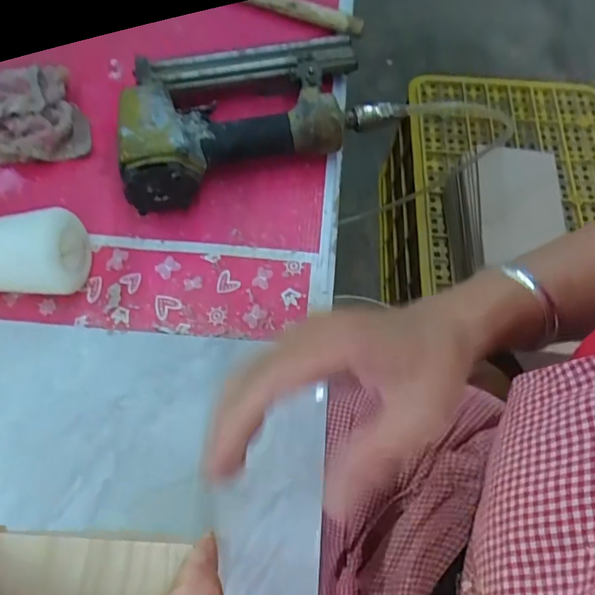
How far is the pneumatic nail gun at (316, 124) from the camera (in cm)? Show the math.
Endpoints: (118, 146), (391, 105)
Real size: about 25.2 cm
Size in the image = sqrt((391 - 118)^2 + (146 - 105)^2) = 276 px
Focal length: about 500 px
Depth = focal length * real size / size in the image = 500 * 25.2 / 276 = 45.7 cm
